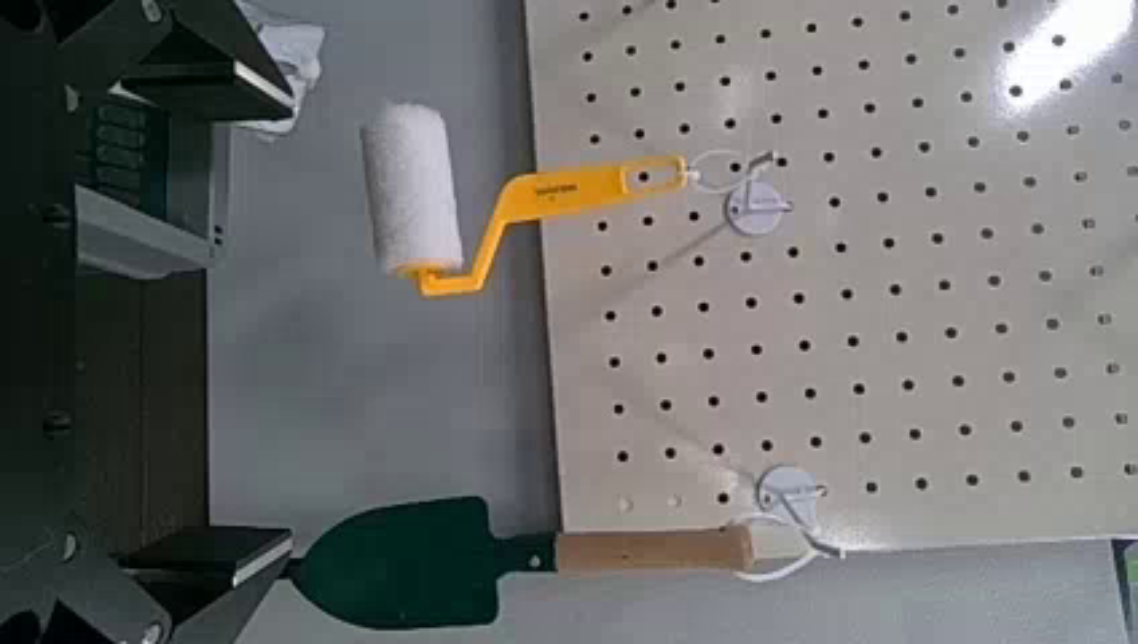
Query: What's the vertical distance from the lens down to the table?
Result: around 39.6 centimeters
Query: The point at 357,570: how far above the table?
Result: around 12.3 centimeters
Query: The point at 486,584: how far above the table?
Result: around 11.9 centimeters
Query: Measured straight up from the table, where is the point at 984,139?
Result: around 3.4 centimeters
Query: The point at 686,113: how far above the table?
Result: around 3.3 centimeters
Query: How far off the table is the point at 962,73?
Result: around 3.4 centimeters
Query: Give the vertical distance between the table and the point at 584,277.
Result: around 3.4 centimeters
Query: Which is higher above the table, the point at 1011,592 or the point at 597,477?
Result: the point at 597,477
